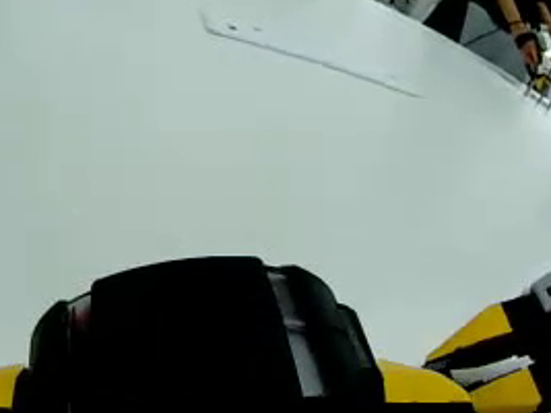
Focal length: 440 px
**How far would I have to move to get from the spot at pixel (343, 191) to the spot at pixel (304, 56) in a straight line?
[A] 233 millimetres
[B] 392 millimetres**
[A]

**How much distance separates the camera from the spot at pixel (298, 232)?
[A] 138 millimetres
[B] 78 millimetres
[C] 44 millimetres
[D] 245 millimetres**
[D]

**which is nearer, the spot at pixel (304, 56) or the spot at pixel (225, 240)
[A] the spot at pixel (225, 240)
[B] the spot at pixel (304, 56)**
[A]

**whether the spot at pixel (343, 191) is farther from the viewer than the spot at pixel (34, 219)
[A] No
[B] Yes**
[B]

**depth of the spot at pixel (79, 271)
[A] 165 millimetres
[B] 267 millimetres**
[A]

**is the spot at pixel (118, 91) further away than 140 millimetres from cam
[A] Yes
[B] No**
[A]

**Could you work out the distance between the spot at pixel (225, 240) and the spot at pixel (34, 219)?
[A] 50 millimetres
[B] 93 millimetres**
[B]

